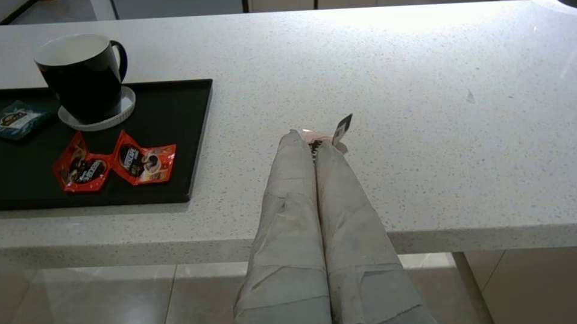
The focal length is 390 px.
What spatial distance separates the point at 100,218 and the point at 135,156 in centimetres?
8.6

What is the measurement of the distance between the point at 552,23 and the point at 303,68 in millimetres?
484

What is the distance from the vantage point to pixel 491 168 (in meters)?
0.437

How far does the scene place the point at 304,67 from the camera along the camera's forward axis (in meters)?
0.629

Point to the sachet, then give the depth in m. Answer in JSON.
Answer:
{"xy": [342, 128], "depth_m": 0.449}

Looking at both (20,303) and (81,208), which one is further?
(20,303)

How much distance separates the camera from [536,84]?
1.870 feet

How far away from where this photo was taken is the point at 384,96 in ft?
1.828

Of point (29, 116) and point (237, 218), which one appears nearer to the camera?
point (237, 218)

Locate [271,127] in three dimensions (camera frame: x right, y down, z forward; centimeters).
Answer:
(-2.3, -4.4, 50.8)

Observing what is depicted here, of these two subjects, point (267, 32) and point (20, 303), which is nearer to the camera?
point (267, 32)

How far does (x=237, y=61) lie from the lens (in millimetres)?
657

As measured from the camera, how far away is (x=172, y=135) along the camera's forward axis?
500 millimetres

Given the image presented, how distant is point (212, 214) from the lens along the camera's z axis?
394 mm

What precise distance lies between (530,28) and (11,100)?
87.5cm

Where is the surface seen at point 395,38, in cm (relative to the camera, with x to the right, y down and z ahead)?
(18.7, -21.7, 69.9)

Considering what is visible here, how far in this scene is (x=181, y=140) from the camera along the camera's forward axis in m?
0.490

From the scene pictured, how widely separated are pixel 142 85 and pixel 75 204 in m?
0.237
